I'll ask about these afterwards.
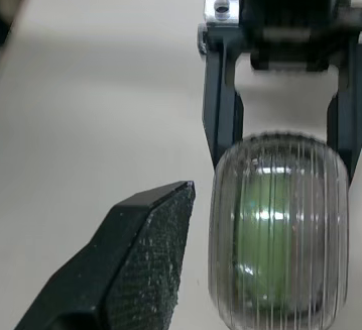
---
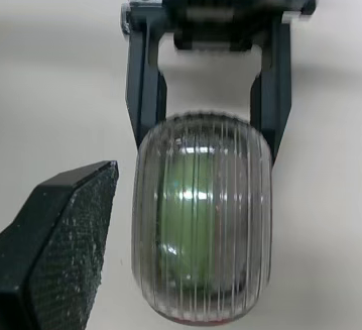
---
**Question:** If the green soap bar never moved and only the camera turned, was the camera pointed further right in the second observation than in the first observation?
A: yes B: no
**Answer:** A: yes

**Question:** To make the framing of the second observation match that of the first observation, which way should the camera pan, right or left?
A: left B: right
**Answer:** A: left

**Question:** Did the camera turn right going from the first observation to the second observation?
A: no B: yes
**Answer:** B: yes

